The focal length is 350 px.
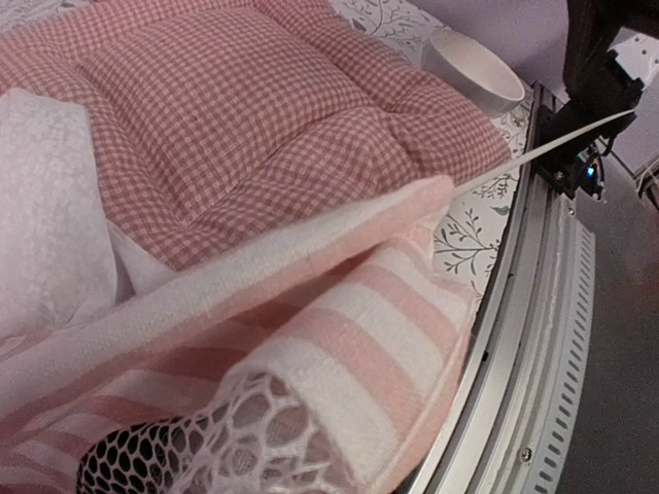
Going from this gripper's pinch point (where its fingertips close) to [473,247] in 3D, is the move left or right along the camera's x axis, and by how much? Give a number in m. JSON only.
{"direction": "right", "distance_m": 0.116}

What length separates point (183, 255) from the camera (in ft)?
0.432

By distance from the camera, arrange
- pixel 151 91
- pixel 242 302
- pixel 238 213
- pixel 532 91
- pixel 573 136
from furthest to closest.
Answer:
pixel 532 91
pixel 573 136
pixel 151 91
pixel 238 213
pixel 242 302

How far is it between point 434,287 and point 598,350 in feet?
1.045

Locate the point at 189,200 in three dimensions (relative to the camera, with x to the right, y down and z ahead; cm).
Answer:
(-7.0, -2.2, 16.9)

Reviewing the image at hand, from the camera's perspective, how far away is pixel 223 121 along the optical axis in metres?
0.190

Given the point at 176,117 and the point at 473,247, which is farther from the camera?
the point at 473,247

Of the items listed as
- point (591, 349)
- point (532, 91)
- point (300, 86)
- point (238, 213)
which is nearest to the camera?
point (238, 213)

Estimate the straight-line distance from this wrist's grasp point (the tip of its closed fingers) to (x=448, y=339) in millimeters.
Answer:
53

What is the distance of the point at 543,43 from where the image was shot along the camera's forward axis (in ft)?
1.546

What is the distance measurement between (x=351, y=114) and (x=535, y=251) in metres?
0.214

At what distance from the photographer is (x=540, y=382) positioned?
0.220 meters

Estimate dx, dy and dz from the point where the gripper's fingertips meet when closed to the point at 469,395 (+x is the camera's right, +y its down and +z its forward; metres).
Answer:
(0.092, 0.048, 0.108)

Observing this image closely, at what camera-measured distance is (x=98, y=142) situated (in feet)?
0.501

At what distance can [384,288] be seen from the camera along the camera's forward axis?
0.062 m

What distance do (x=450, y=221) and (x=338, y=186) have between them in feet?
0.430

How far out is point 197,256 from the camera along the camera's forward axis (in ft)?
0.439

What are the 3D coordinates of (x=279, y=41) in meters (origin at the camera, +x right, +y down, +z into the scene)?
(-0.035, -0.150, 0.232)

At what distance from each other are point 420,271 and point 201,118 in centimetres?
16.5

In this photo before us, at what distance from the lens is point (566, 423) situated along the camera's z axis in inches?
8.24

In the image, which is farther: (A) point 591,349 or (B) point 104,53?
(A) point 591,349

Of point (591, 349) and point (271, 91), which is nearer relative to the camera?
point (271, 91)

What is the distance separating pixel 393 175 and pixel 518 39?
53.0cm

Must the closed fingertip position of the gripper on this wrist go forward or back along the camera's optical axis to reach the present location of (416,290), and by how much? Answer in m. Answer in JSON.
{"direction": "back", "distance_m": 0.029}

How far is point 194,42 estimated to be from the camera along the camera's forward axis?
20.1 centimetres

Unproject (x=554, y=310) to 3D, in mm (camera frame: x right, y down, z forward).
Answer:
(199, 59, 259)

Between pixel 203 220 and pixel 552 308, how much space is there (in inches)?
11.13
